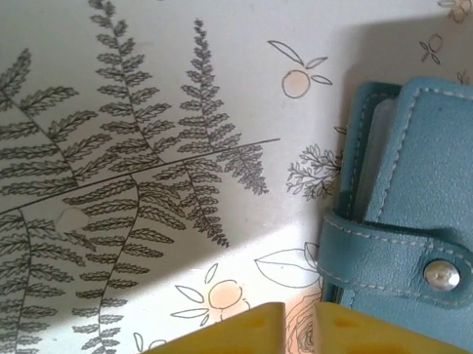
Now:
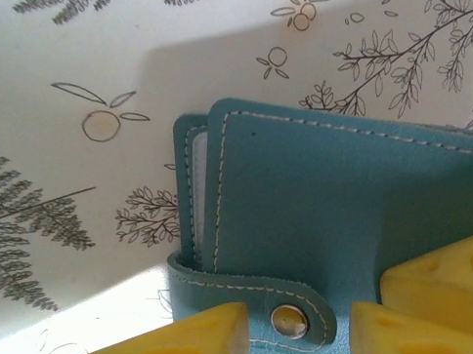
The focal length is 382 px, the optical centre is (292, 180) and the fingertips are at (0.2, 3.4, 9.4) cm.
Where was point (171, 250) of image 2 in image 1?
[323, 206]
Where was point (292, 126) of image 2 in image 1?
out of view
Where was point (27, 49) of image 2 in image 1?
[258, 7]
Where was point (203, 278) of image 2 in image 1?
[368, 231]
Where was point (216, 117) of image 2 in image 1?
[408, 92]
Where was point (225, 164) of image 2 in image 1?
[408, 134]
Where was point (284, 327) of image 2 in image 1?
[435, 280]
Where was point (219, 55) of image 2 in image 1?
[394, 34]
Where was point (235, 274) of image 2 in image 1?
[398, 230]
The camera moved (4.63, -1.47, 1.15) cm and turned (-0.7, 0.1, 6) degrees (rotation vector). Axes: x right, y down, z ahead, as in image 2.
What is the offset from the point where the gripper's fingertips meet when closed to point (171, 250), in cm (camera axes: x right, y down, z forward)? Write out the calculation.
In image 1: (323, 206)
Lens distortion: small
Without the rotation = (323, 206) rotated by (0.7, -0.1, -6) degrees = (325, 198)
Shift in x = 325 - 171 = 154 px
Pixels from centre = 325 - 292 = 33 px
Depth = (focal length × move right - pixels from centre × move ahead) / shift = (382 × 4.63 - 33 × 1.15) / 154 = (1768.66 - 37.95) / 154 = 1730.71 / 154 = 11.2 cm
Right of the camera = (x - centre x) × depth / focal length = (171 - 292) × 11.2 / 382 = -3.5 cm
Down from the camera = (y - centre y) × depth / focal length = (250 - 180) × 11.2 / 382 = 2.1 cm
Offset = (right, down, depth) - fingertips = (-3.5, 2.1, 11.2) - (0.2, 3.4, 9.4) = (-3.7, -1.3, 1.8) cm
Would the fingertips close on that exact spot? no
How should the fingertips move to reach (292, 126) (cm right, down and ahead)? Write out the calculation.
In image 1: out of view, so can't triangulate
Depth ≈ 8.4 cm
Right of the camera = (x - centre x) × depth / focal length = (292 - 292) × 8.4 / 382 = 0.0 cm
Down from the camera = (y - centre y) × depth / focal length = (126 - 180) × 8.4 / 382 = -1.2 cm
Offset = (right, down, depth) - fingertips = (0.0, -1.2, 8.4) - (0.2, 3.4, 9.4) = (-0.2, -4.6, -1.0) cm
Would the fingertips close on that exact spot? no
